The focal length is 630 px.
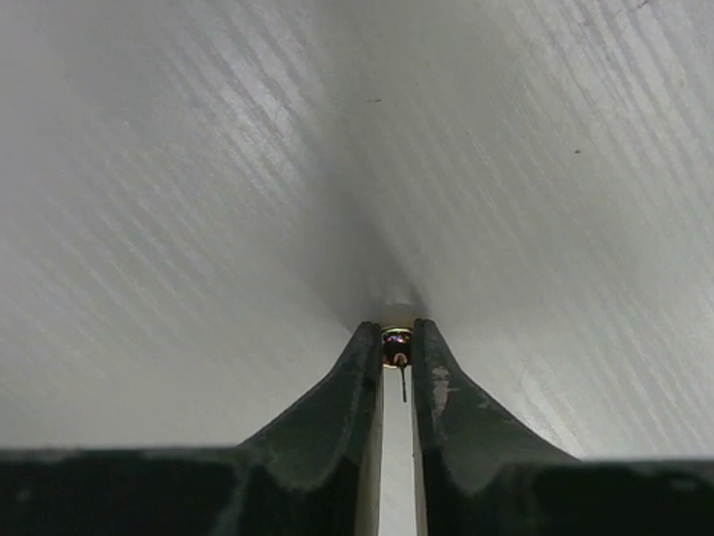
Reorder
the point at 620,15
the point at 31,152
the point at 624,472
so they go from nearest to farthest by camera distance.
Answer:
the point at 624,472, the point at 620,15, the point at 31,152

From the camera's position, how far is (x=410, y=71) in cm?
11.8

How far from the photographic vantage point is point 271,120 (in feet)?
0.411

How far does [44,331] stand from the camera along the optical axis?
6.17 inches

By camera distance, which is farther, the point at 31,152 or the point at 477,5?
the point at 31,152

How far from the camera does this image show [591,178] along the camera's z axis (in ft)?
0.415

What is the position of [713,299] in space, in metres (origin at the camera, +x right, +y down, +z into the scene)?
(0.083, 0.007, 0.139)

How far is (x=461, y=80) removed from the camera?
11.8cm

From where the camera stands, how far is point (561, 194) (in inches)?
5.07

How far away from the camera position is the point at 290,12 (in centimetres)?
11.4

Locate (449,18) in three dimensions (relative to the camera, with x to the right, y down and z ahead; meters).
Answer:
(0.017, -0.046, 0.112)

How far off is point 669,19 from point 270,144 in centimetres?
8.0

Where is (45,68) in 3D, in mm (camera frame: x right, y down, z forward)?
(-59, -38, 123)

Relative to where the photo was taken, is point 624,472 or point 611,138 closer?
point 624,472

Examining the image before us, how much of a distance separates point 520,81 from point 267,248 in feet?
0.211

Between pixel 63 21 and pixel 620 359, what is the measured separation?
141 millimetres

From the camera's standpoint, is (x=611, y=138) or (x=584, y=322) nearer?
(x=611, y=138)

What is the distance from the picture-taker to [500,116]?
12.1 centimetres

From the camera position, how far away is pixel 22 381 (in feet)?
0.545

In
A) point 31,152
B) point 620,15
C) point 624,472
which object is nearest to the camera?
point 624,472

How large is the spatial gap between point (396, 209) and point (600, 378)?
0.070 m

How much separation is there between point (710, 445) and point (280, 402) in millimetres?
116

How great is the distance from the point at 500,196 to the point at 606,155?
0.023m
